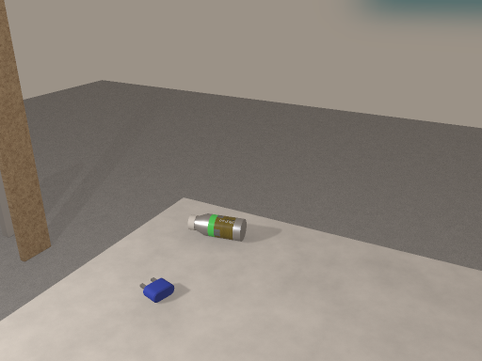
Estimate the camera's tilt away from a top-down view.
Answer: About 66°.
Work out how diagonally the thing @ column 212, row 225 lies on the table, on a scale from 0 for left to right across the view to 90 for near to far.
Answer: About 17°.
